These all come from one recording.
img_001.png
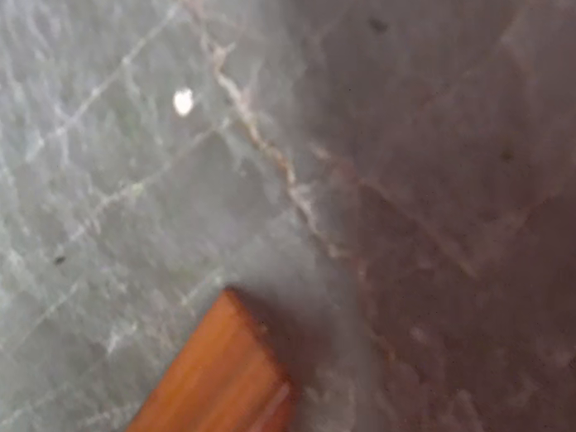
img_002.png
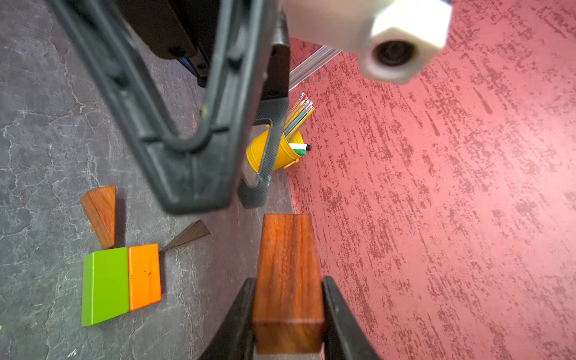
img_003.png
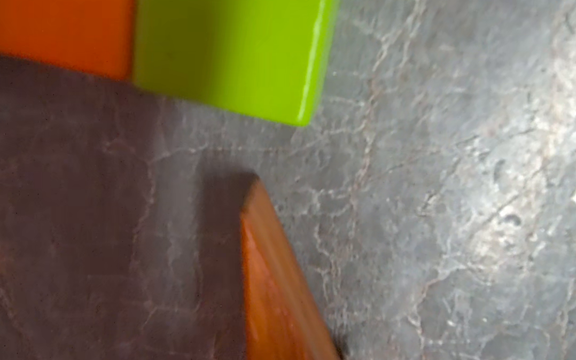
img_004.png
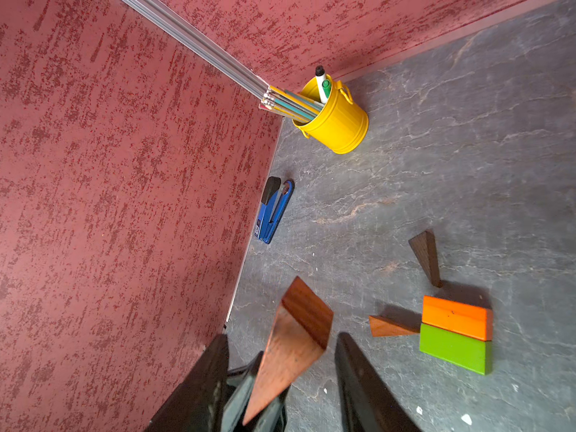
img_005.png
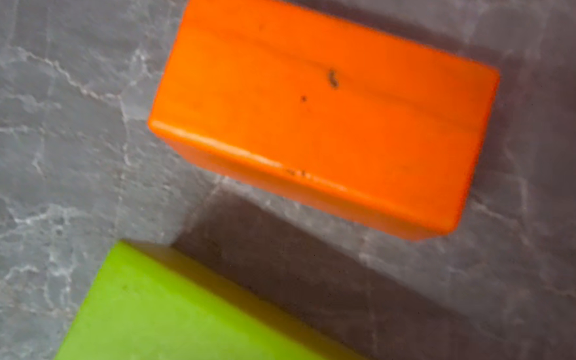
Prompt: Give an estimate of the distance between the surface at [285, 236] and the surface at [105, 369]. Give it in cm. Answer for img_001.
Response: around 3.6 cm

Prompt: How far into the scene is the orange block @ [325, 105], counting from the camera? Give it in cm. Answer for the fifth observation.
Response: around 8.2 cm

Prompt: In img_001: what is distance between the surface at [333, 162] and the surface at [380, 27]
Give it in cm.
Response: around 1.9 cm

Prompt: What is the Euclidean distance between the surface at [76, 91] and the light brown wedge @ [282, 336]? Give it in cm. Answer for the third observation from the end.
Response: around 7.5 cm

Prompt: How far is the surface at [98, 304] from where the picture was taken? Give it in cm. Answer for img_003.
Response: around 11.0 cm

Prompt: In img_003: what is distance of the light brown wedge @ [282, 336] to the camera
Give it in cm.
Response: around 6.8 cm

